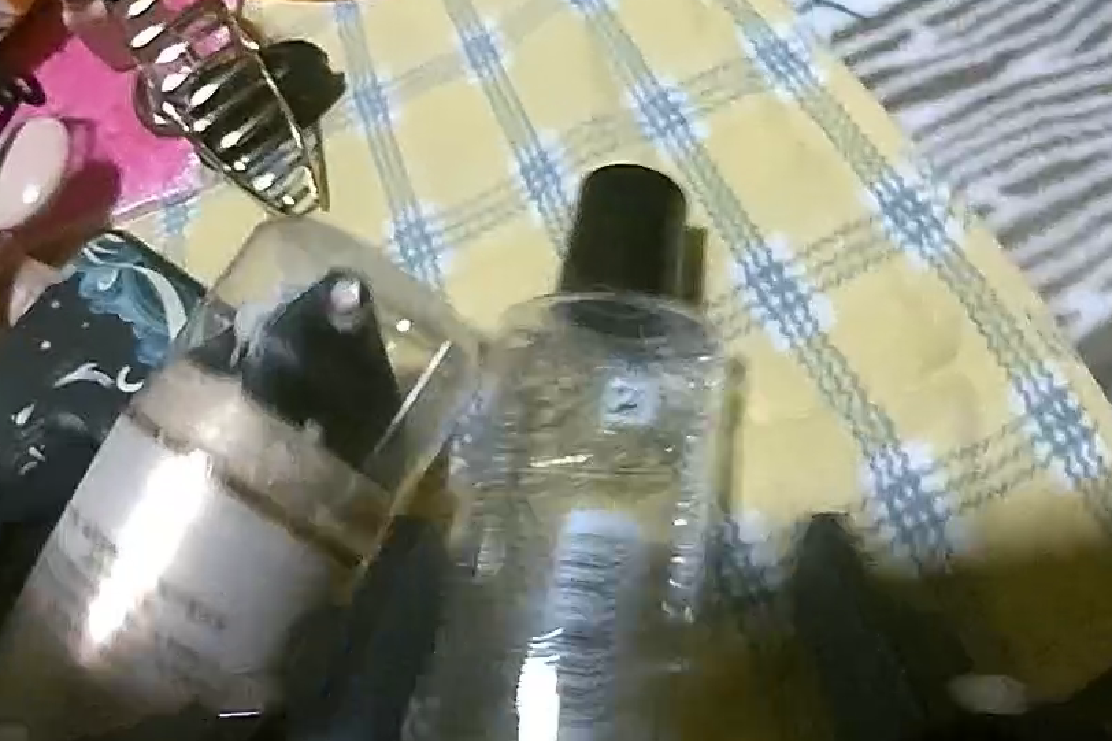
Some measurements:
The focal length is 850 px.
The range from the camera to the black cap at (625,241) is 13 cm.
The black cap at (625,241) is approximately 2 cm in width.
